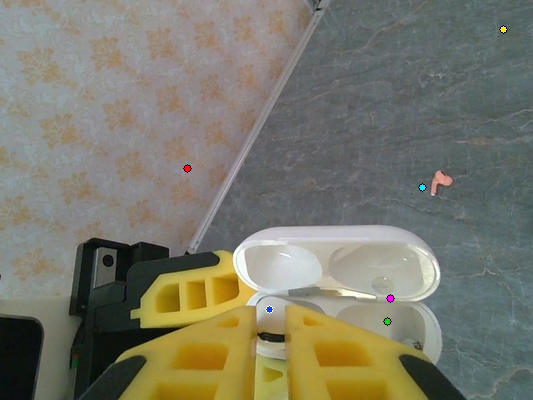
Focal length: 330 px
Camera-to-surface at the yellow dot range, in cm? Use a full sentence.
The depth at the surface at the yellow dot is 44.2 centimetres.
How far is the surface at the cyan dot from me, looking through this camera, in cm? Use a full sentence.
The distance from the camera to the surface at the cyan dot comes out to 42.7 centimetres.
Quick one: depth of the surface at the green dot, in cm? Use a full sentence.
In camera coordinates, the surface at the green dot has a depth of 9.7 centimetres.
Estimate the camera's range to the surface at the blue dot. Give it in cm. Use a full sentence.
The surface at the blue dot sits 10.7 centimetres from the camera.
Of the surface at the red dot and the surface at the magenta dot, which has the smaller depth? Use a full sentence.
The surface at the red dot and the surface at the magenta dot differ in depth, and the closer of them is the surface at the magenta dot.
